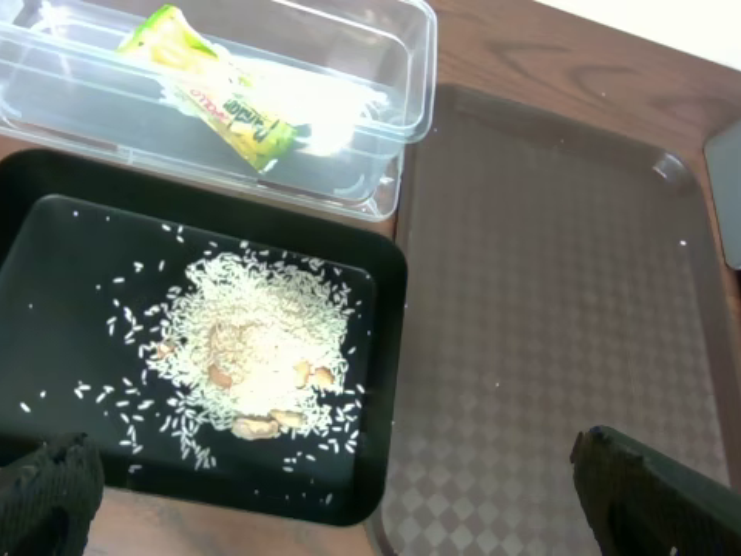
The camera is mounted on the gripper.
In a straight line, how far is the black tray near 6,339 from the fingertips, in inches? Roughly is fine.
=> It measures 11 inches.
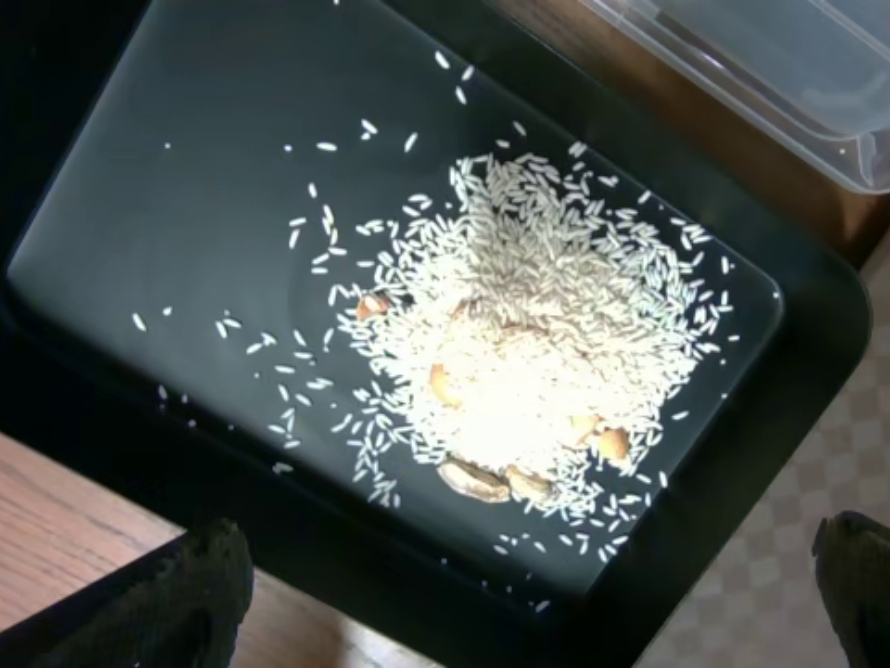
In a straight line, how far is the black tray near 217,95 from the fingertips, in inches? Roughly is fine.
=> It measures 7 inches.
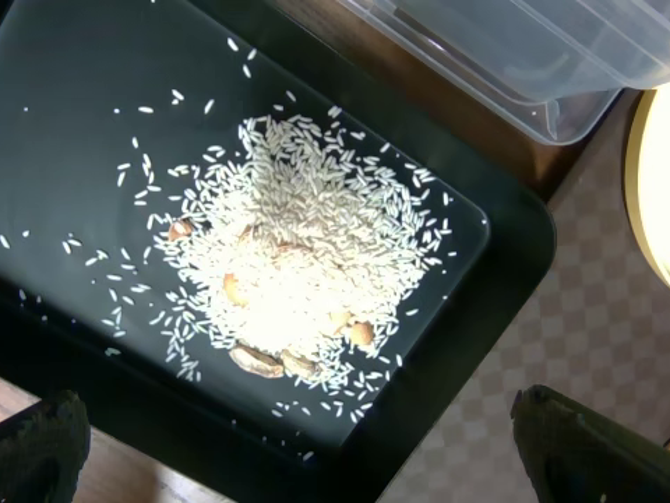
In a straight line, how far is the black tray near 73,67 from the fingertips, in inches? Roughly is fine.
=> It measures 7 inches.
